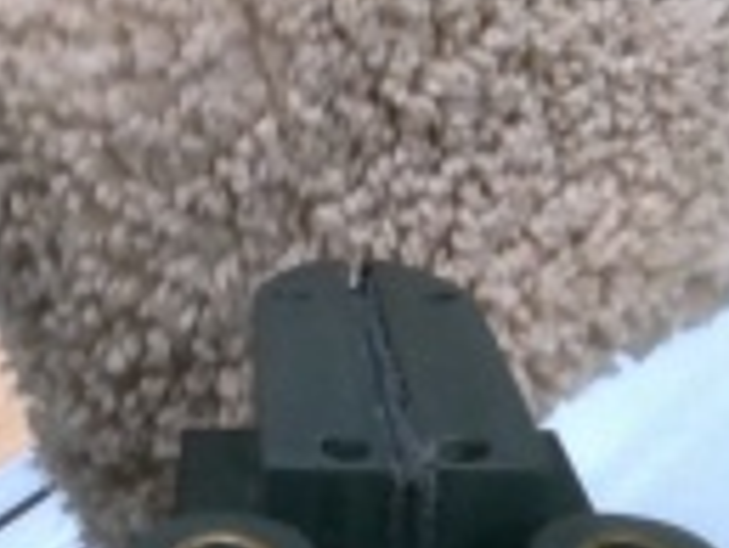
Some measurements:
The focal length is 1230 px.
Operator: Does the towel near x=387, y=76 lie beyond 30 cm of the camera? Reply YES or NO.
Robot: NO
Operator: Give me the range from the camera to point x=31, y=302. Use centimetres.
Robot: 13.2
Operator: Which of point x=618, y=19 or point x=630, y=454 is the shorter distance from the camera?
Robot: point x=618, y=19
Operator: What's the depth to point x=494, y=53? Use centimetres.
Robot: 14.6
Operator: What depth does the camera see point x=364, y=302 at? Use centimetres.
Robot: 10.7
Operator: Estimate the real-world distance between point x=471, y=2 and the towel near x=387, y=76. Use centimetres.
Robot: 1.3
